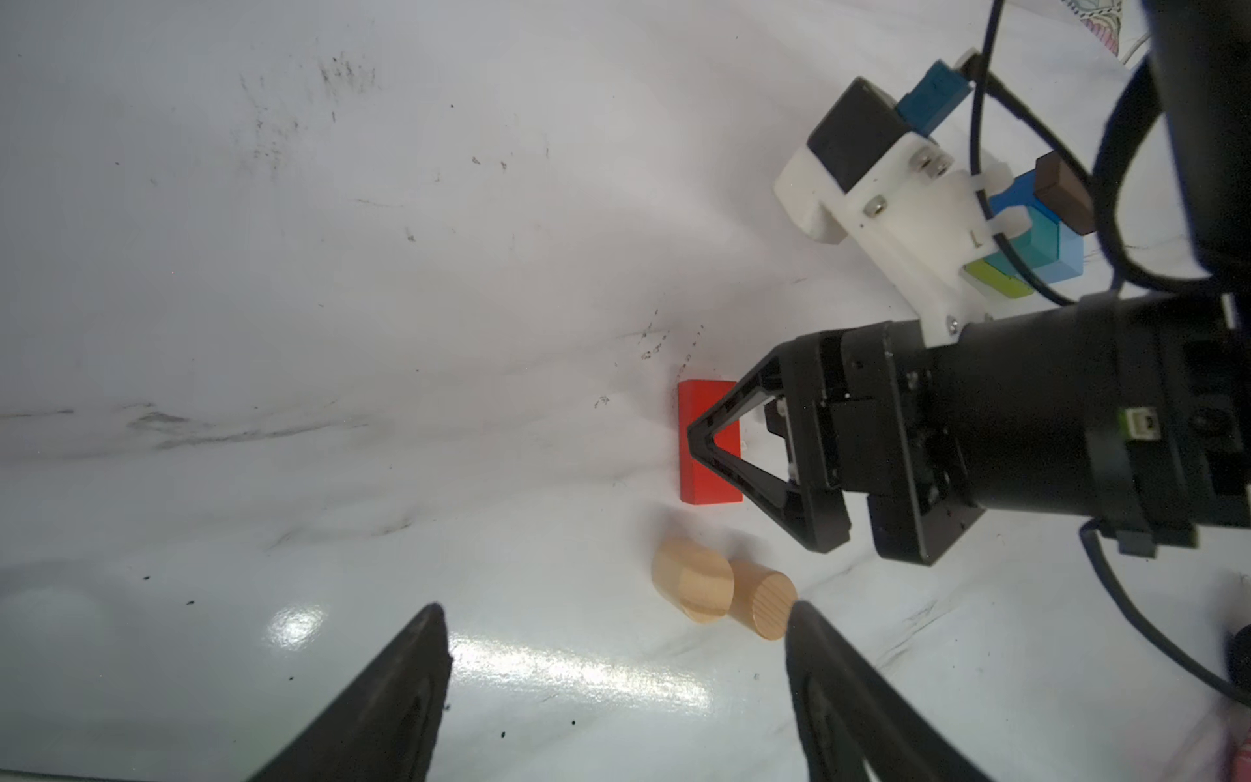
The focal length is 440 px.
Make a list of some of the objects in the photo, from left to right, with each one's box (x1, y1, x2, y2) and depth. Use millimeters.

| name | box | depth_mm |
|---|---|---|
| brown block | [730, 560, 798, 641] | 211 |
| blue block | [896, 61, 972, 137] | 144 |
| blue block | [988, 169, 1061, 224] | 316 |
| brown block | [1034, 152, 1095, 235] | 295 |

